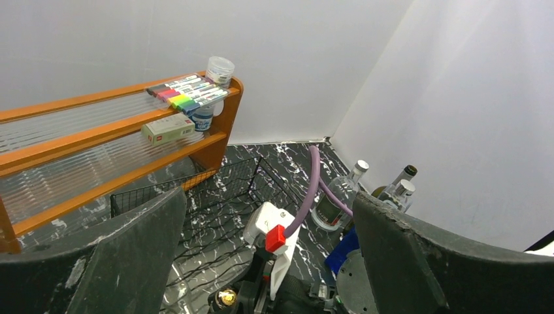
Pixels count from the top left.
<question>How far do I need to slide sideways to line up with the rack located at column 54, row 147?
(A) left 0.286 m
(B) right 0.286 m</question>
<answer>A</answer>
<question>What is the depth gap between the gripper fingertips and the rack located at column 54, row 147, along the approach direction only?
(A) 0.264 m
(B) 0.418 m
(C) 0.167 m
(D) 0.106 m</question>
<answer>C</answer>
